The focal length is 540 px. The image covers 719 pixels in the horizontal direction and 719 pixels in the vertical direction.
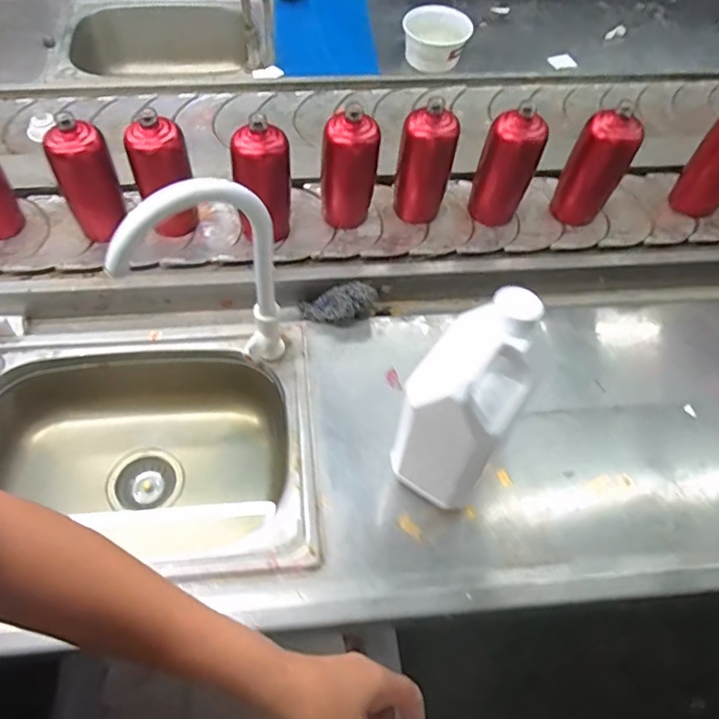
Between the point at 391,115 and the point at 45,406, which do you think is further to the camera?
the point at 391,115

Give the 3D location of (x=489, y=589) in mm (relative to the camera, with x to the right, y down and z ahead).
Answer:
(141, 253, 601)

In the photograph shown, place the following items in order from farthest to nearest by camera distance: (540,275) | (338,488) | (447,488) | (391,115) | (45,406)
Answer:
(391,115)
(540,275)
(45,406)
(338,488)
(447,488)

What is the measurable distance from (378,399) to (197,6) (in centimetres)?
130.1

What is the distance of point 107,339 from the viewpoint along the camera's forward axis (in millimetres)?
768

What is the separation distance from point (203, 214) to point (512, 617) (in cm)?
114.5

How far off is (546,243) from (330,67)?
0.784m

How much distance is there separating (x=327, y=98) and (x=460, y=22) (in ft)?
1.084

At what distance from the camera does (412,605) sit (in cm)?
59.2

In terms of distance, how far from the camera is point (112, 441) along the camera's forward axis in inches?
30.75

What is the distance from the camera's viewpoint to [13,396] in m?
0.743

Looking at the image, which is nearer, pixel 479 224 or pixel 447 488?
pixel 447 488

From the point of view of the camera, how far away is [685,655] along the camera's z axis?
1243mm

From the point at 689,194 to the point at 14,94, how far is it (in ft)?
4.185

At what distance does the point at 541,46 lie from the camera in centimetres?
128.9

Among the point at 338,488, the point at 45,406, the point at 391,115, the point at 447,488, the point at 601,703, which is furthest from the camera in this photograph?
the point at 601,703

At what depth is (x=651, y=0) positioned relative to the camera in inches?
55.94

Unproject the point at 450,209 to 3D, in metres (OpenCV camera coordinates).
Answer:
(0.148, -0.246, 0.913)

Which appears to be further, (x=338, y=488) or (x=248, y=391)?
(x=248, y=391)

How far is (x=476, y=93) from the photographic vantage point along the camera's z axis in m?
1.101

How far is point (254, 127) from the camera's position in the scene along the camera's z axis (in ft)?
2.386

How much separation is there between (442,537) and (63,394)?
1.854 ft

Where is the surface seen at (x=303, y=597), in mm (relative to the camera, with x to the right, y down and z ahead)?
(-61, 258, 580)
